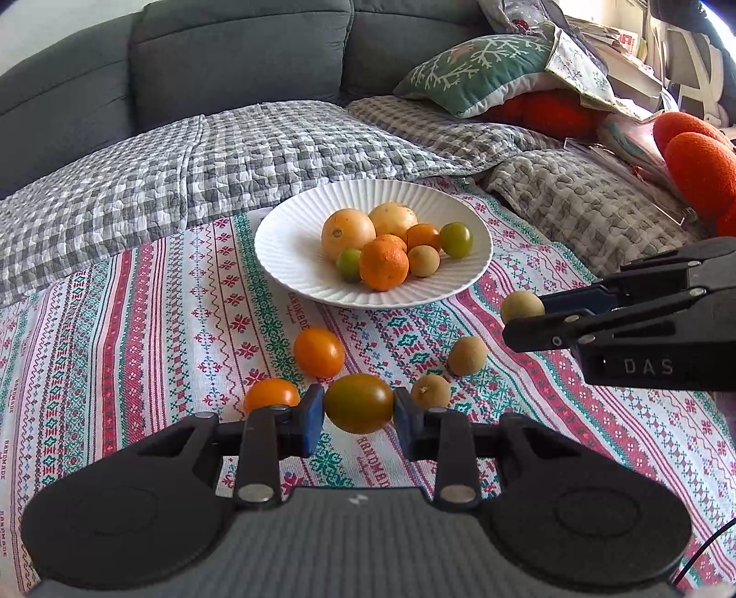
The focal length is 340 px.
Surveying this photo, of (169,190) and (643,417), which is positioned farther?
(169,190)

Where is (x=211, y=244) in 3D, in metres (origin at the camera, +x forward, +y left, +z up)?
(0.351, 0.163, 0.078)

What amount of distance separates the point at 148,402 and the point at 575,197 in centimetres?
48.9

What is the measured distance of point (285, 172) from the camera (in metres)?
0.397

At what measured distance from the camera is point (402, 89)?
704 mm

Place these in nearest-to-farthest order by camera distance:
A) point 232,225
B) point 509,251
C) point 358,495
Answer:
1. point 358,495
2. point 509,251
3. point 232,225

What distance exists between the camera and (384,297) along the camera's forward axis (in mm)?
246

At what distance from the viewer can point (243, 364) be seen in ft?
0.798

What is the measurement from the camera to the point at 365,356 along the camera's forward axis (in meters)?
0.251

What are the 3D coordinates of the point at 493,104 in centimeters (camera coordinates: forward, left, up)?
(48.8, -23.9, 37.0)

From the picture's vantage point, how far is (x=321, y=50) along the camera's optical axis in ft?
2.235

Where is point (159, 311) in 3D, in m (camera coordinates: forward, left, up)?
(0.278, 0.182, 0.003)

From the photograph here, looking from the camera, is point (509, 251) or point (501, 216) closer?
point (509, 251)

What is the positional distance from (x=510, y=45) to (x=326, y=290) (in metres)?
0.608

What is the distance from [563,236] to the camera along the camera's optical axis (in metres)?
0.362

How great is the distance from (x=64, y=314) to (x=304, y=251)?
285mm

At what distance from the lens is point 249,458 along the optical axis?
7.3 cm

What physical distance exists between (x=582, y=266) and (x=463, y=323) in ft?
0.574

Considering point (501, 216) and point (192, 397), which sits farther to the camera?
point (501, 216)

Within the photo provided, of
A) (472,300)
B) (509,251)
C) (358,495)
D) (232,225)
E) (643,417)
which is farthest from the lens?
(232,225)

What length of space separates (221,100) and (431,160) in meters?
0.594

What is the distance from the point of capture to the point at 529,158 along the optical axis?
0.405 metres

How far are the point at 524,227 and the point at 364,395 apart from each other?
334mm
